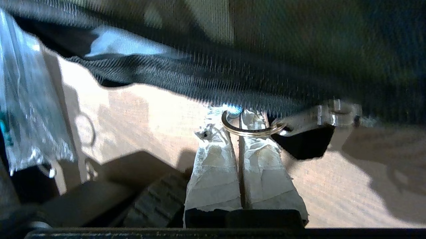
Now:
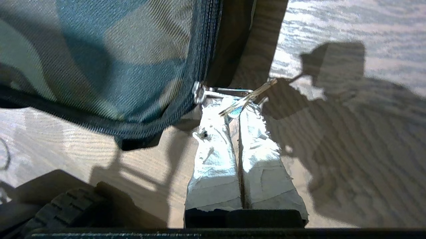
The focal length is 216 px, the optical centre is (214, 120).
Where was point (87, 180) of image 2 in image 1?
[174, 164]
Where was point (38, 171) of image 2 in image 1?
[121, 150]
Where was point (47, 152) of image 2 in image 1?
[131, 131]
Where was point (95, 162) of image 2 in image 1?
[185, 145]
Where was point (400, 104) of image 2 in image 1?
out of view
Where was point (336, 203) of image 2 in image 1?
out of view
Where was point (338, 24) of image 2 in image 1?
out of view
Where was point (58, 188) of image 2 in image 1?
[142, 168]
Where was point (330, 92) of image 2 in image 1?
out of view
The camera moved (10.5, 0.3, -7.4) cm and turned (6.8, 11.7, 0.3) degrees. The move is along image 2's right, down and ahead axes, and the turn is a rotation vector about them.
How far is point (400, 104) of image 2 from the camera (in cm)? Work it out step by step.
Match in image 1: out of view, so can't triangulate
Depth by eye ~ 23.2 cm
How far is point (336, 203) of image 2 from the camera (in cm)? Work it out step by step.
Match in image 1: out of view, so can't triangulate
Depth by eye ~ 28.1 cm
